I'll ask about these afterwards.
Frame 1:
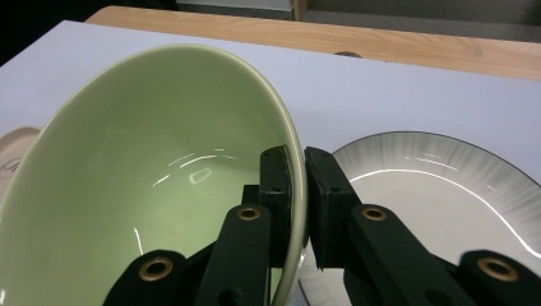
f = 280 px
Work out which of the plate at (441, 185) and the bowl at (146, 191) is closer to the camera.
The closer one is the bowl.
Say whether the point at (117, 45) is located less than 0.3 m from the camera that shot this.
nope
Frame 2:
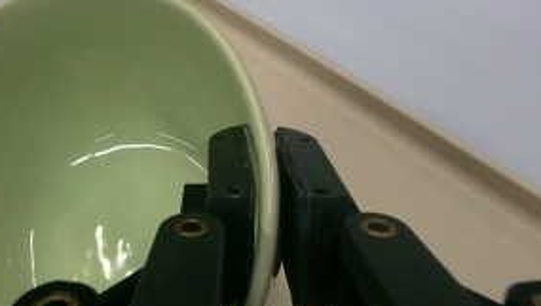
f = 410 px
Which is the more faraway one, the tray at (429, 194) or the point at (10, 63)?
The tray at (429, 194), by depth.
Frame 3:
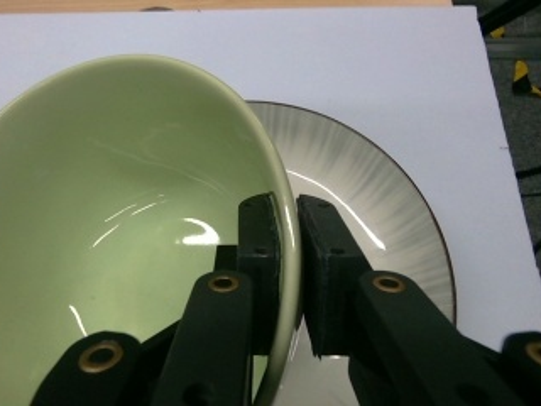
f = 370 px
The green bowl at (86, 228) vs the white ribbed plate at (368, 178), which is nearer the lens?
The green bowl is the nearer one.
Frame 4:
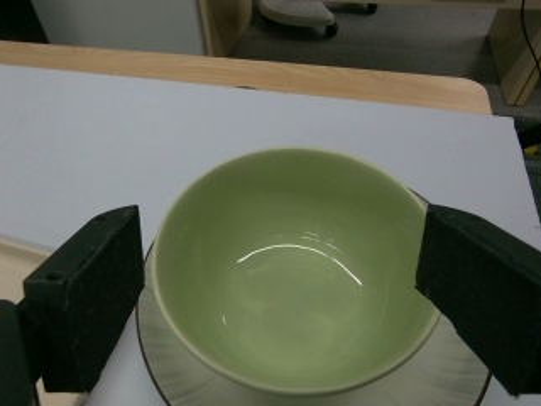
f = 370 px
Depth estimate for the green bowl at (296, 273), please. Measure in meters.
Estimated at 0.211 m.
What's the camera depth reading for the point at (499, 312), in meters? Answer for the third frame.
Approximately 0.163 m.
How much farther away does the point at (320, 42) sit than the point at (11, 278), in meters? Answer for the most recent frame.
Something like 1.402 m.
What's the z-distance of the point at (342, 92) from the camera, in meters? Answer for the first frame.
The camera is 0.309 m from the point at (342, 92).
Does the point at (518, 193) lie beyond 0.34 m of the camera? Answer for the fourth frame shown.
nope
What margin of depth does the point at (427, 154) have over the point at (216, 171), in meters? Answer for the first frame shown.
by 0.083 m
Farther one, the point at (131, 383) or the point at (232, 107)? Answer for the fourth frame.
The point at (232, 107) lies farther out.
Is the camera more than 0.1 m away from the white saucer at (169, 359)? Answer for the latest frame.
yep
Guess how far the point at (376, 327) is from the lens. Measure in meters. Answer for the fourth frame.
It's 0.182 m away.
